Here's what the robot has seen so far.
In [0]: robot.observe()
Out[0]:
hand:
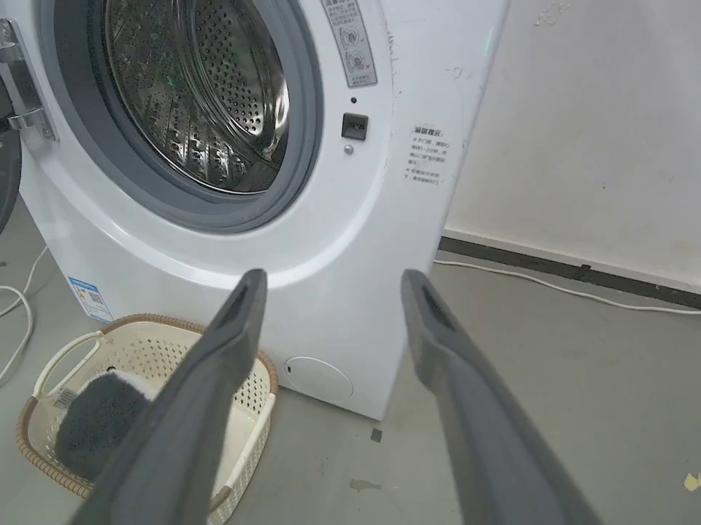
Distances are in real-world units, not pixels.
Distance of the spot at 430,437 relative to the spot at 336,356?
9.9 inches
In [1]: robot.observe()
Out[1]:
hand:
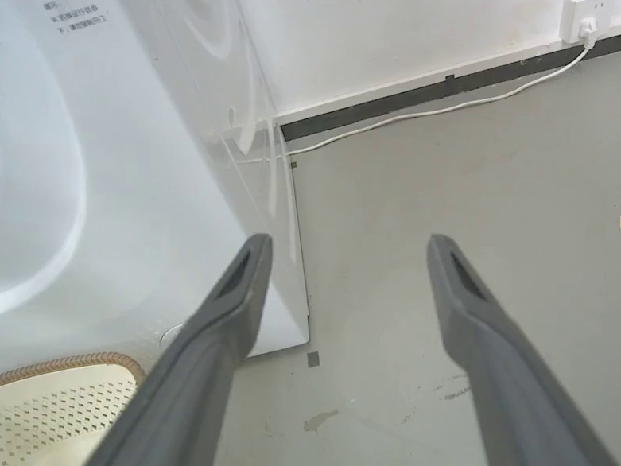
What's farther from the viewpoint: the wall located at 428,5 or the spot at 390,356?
The wall located at 428,5
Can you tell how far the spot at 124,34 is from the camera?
11.2 inches
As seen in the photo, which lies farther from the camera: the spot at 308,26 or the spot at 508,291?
The spot at 308,26
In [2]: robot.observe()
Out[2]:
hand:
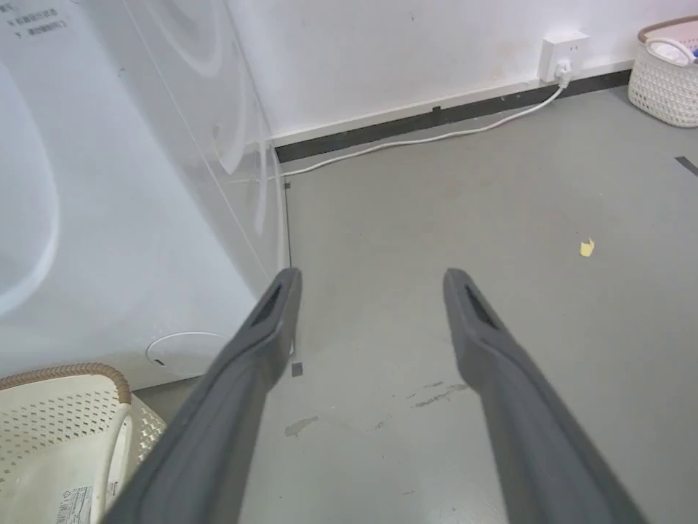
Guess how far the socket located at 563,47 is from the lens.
32.5 inches
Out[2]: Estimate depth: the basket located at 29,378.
17.4 inches
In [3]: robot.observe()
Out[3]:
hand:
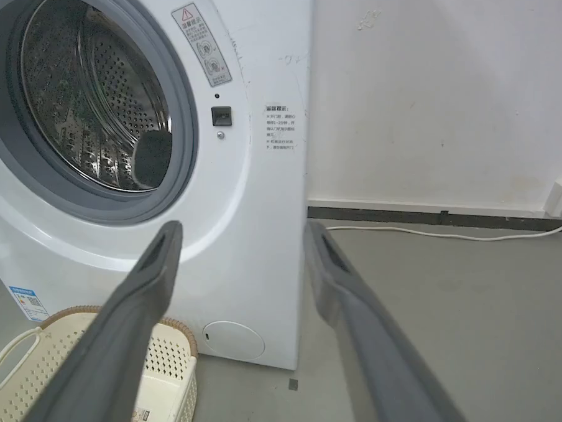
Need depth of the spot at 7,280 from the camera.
22.0 inches
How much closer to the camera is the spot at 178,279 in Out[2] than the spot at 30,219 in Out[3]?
4.2 inches
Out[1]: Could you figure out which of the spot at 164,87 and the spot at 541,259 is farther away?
The spot at 541,259
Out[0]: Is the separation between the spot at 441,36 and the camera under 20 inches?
Yes
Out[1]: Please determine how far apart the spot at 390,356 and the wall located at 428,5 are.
26.1 inches
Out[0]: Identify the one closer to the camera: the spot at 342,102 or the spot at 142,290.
The spot at 342,102
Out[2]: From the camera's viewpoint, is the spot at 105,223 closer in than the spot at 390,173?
Yes
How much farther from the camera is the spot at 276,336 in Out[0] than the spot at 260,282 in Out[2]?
2.9 inches
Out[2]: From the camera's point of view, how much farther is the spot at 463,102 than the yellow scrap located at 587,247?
8.6 inches
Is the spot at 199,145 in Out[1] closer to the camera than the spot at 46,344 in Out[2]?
Yes
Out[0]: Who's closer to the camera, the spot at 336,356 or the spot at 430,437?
The spot at 336,356
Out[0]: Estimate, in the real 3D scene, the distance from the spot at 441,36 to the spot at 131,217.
18.7 inches
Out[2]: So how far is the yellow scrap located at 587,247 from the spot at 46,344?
32.6 inches
